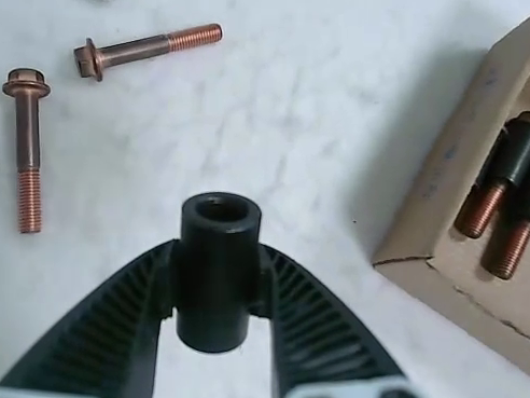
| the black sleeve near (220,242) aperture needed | 0.9 inches |
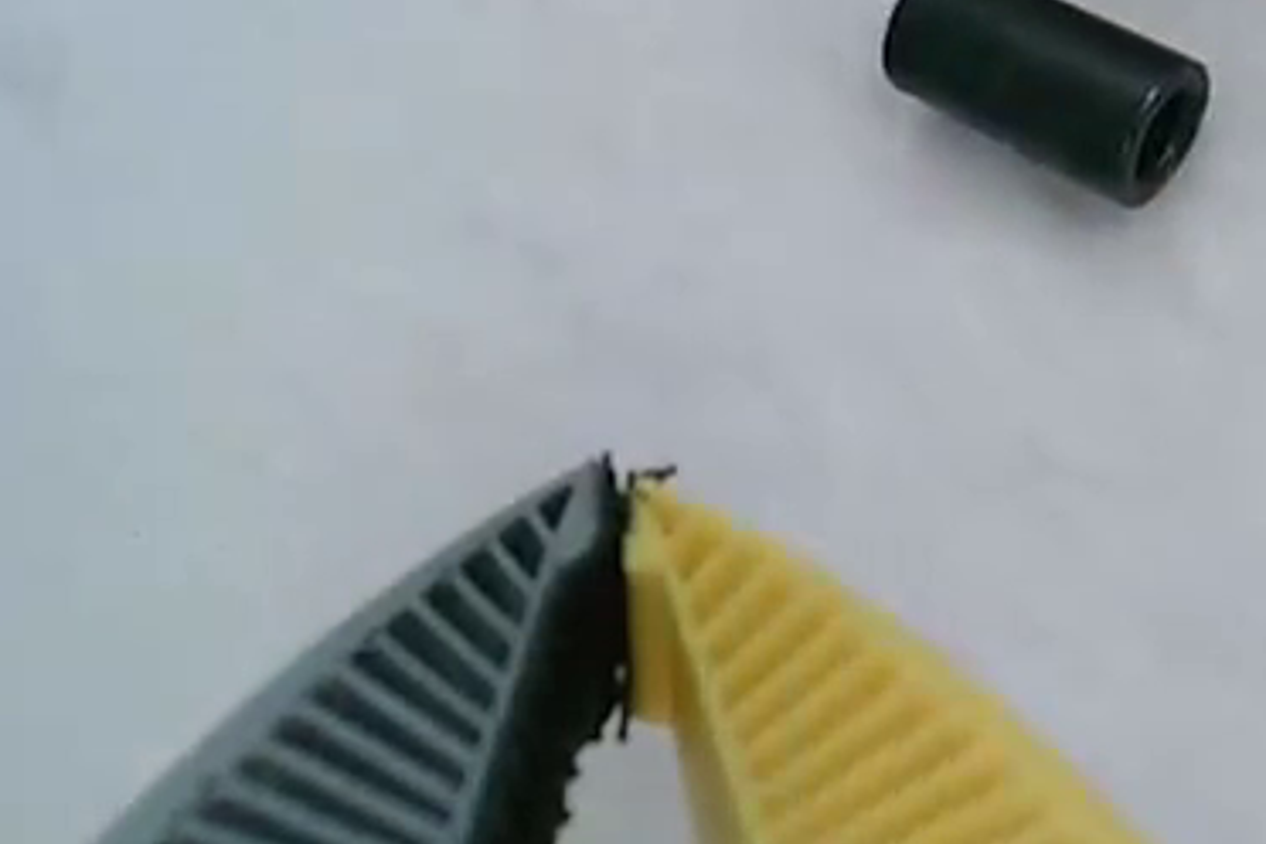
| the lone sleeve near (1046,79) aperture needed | 0.7 inches |
